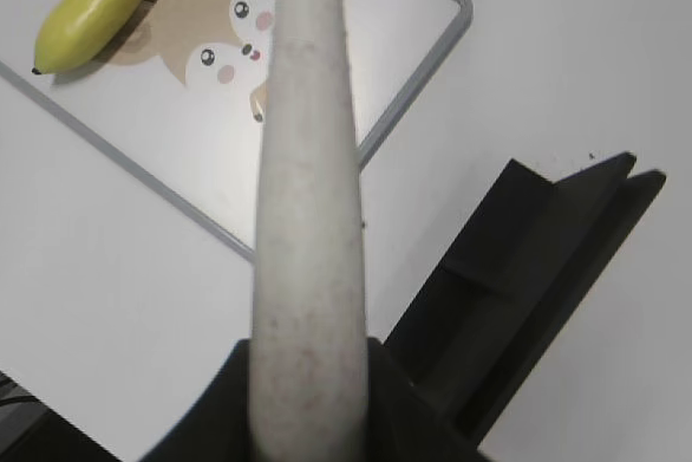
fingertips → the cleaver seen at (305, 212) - 48 mm
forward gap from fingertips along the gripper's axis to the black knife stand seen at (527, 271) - 150 mm
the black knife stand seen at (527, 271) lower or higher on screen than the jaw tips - Higher
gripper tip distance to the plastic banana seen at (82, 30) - 336 mm
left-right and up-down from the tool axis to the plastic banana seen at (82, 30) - Left 139 mm and up 53 mm
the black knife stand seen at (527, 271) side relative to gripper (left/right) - Right
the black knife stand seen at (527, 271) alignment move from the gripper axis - Right 107 mm and down 47 mm
